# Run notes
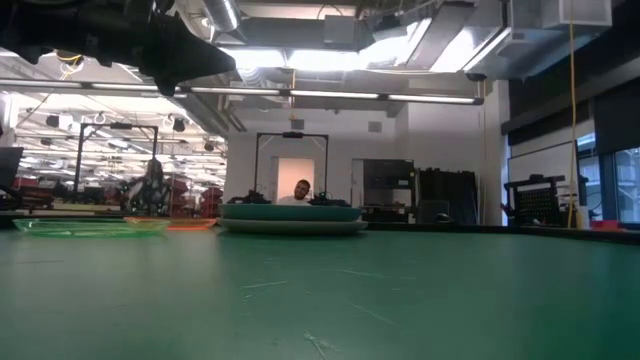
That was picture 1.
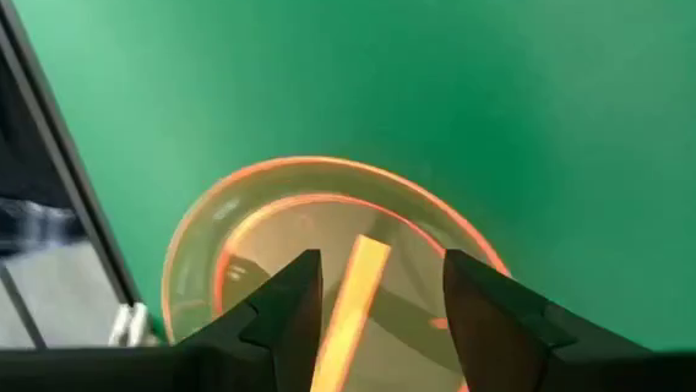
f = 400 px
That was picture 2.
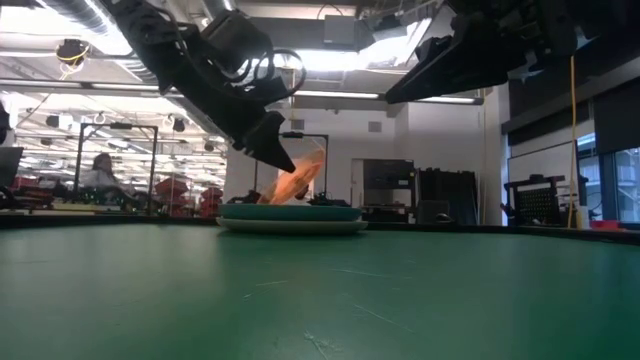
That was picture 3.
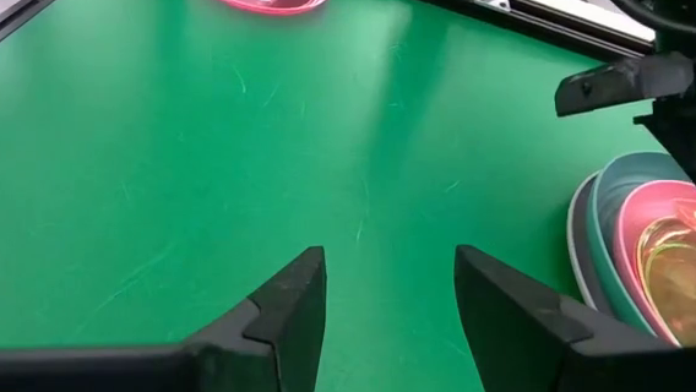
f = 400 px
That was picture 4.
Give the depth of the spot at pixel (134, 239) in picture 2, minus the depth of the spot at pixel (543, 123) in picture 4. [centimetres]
-19.9 cm.
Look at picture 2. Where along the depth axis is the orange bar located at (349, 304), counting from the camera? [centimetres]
Roughly 17.1 cm.
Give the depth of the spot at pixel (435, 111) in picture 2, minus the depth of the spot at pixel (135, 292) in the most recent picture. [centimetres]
-7.7 cm.
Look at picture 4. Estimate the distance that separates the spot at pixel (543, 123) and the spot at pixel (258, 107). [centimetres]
Roughly 28.2 cm.
